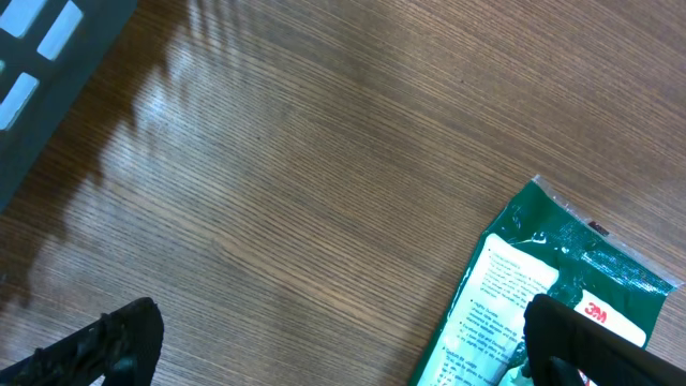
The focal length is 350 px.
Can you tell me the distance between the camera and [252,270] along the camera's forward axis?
207 mm

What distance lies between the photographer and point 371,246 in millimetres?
219

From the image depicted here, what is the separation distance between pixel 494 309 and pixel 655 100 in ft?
0.662

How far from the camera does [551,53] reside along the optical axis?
9.73 inches

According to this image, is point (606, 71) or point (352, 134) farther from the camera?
point (606, 71)

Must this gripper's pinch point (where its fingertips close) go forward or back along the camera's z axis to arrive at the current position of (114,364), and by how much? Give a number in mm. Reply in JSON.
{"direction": "back", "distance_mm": 20}

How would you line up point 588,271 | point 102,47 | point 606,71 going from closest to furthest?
1. point 102,47
2. point 588,271
3. point 606,71

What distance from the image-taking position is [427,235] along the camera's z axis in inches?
8.85

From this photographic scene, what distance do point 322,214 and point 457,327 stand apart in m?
0.110

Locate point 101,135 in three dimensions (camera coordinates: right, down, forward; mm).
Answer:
(-141, -34, 199)

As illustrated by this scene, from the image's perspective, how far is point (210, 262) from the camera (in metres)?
0.204

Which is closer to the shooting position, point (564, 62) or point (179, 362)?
point (179, 362)

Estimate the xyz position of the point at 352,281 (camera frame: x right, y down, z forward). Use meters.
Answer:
(0.004, 0.054, 0.216)

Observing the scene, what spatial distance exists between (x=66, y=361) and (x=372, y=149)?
0.184 meters

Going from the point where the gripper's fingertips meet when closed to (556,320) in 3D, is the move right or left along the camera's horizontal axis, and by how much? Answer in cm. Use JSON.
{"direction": "right", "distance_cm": 5.1}

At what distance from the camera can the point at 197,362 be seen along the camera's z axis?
0.200 meters

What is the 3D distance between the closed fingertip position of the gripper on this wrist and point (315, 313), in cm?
12.4

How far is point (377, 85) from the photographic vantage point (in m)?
0.226

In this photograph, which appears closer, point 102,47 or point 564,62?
point 102,47

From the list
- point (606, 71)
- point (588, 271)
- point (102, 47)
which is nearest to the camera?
point (102, 47)

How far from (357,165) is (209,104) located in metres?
0.097

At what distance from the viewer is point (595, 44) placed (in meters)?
0.253

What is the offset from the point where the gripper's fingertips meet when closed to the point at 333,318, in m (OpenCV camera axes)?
(-0.006, 0.043, 0.118)

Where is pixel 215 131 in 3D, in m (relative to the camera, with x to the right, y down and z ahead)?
(-0.078, -0.038, 0.209)

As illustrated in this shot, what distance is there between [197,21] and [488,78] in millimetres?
192

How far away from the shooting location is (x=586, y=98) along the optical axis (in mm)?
249

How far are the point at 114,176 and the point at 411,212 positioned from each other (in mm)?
179
